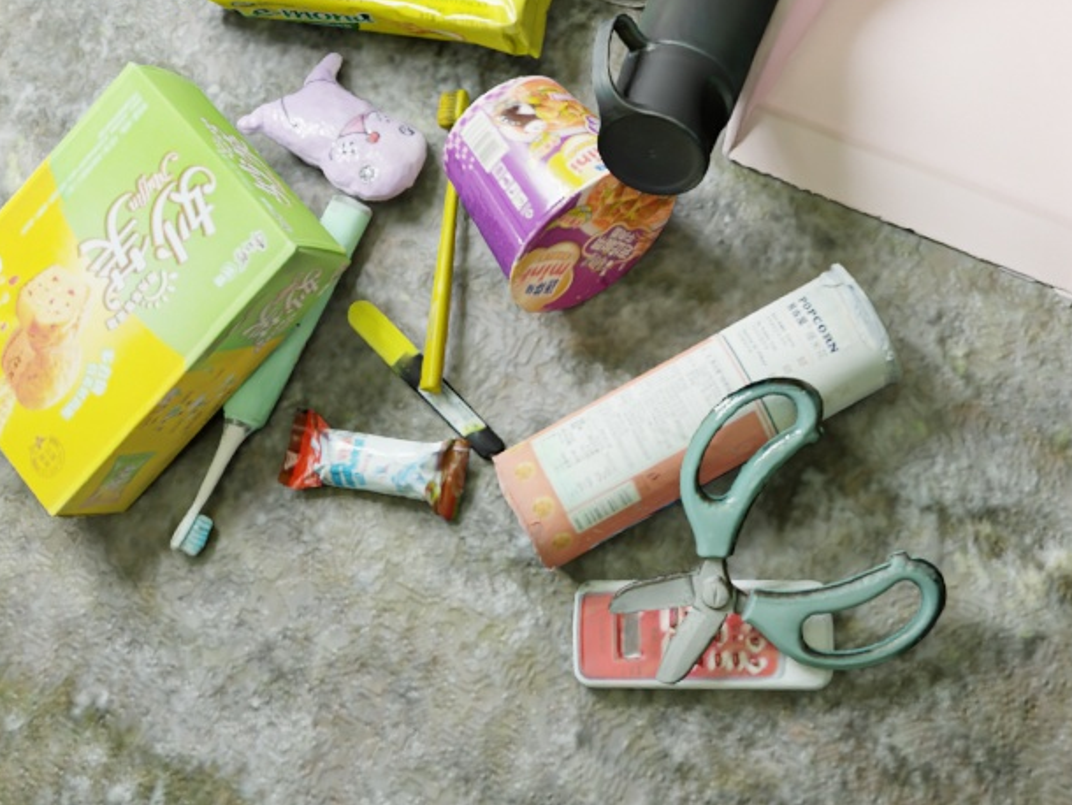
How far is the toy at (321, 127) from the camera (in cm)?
97.0
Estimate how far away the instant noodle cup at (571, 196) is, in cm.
90.7
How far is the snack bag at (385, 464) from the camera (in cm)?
90.2
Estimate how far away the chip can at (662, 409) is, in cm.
85.9
